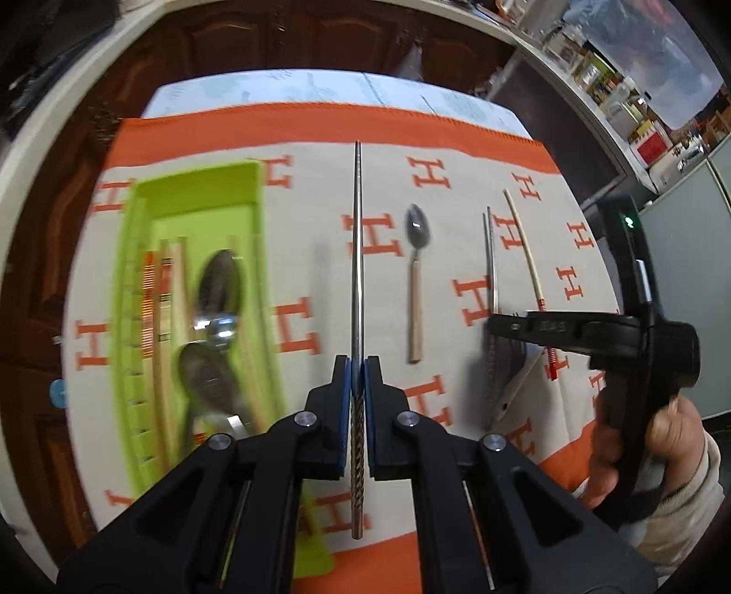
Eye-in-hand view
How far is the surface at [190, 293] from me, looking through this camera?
about 19 cm
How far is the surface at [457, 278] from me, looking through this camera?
about 25 cm
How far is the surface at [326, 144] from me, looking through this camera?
about 27 cm
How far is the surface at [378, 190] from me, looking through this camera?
about 26 cm
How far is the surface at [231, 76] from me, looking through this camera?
about 30 cm
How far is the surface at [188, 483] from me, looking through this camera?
about 5 cm
